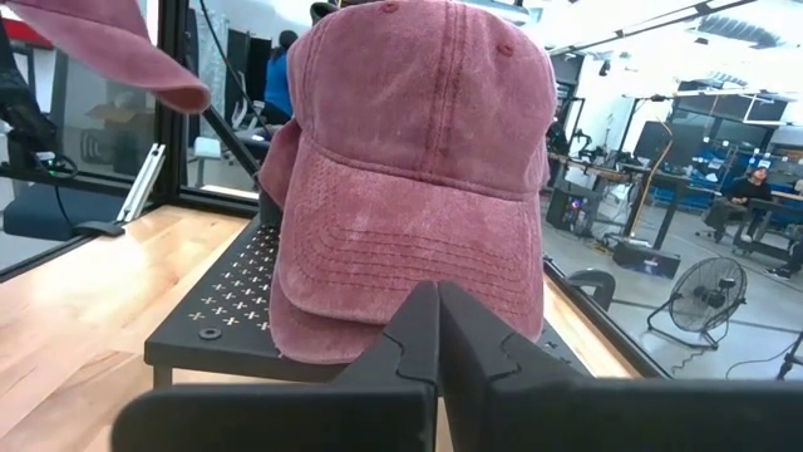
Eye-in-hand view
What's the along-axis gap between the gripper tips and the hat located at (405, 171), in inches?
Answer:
3.2 inches
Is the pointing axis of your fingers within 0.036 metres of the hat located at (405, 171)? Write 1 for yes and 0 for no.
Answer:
1
